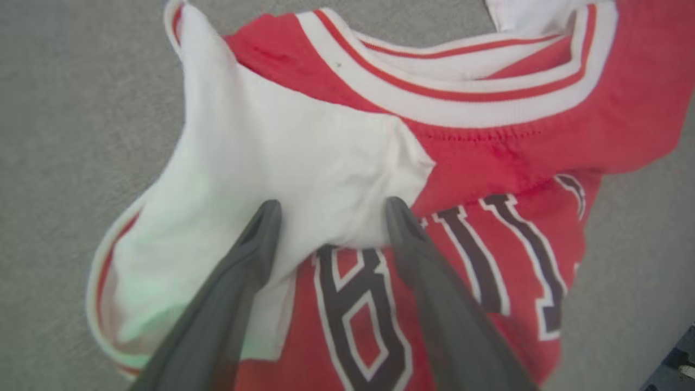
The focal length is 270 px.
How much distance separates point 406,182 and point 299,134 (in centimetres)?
4.8

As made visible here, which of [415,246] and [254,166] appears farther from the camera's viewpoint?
[254,166]

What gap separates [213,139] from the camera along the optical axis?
0.327 feet

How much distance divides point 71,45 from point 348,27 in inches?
5.63

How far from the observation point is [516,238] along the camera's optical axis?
0.334 ft

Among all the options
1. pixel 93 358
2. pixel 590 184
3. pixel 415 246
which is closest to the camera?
pixel 415 246

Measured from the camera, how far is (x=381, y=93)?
0.12 meters

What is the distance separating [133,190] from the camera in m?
0.12

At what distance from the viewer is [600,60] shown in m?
0.12

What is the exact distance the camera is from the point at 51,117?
0.12 metres

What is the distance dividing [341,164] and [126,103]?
0.11 m

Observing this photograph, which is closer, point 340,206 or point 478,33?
point 340,206

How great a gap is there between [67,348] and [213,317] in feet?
0.34

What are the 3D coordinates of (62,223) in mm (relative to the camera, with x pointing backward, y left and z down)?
(-111, 124, 16)

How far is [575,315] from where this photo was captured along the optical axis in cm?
13.4

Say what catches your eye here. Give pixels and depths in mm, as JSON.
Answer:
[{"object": "white sleeve", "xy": [272, 146], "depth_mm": 110}]

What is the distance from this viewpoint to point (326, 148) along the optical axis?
110mm

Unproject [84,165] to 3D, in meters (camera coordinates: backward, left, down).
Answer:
(-0.116, 0.119, -0.010)
